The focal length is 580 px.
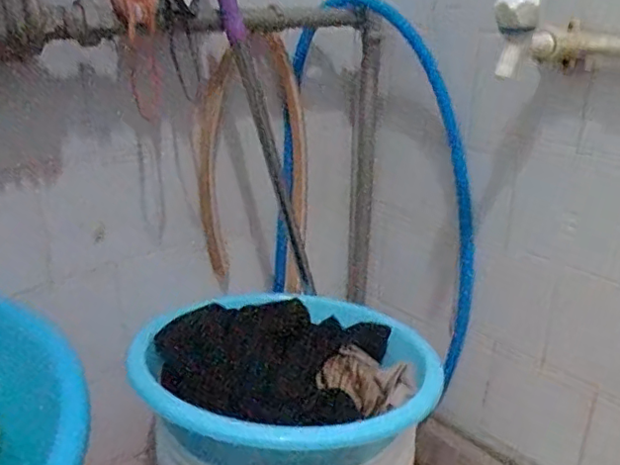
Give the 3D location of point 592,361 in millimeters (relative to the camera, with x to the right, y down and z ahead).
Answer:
(361, 165, 756)

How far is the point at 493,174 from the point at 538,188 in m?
0.061

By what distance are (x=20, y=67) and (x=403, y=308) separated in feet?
2.153

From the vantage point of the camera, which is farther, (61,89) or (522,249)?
(522,249)

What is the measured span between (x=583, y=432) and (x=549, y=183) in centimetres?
33.5

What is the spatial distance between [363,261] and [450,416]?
0.285 meters

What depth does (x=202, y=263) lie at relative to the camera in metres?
0.846

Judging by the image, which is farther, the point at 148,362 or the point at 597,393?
the point at 597,393

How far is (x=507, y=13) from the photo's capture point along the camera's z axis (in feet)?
1.882

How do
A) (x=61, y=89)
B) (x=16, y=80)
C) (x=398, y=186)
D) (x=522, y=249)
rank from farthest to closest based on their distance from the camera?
1. (x=398, y=186)
2. (x=522, y=249)
3. (x=61, y=89)
4. (x=16, y=80)

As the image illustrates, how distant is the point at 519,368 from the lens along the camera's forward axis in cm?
84.1

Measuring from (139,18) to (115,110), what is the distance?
0.136m

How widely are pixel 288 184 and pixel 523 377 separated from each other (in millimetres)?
438

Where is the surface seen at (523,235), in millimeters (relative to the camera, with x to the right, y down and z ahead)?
(282, 5, 779)

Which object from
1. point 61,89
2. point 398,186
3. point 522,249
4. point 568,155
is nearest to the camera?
point 61,89

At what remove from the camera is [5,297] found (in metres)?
0.682

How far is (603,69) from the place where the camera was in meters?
0.642

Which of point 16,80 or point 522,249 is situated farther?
point 522,249

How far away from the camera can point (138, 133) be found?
28.53 inches

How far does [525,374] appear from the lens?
0.833 m

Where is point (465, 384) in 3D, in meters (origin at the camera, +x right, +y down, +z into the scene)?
(0.238, 0.233, 0.904)

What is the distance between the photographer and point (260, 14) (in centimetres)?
73.0

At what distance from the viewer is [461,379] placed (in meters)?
0.906
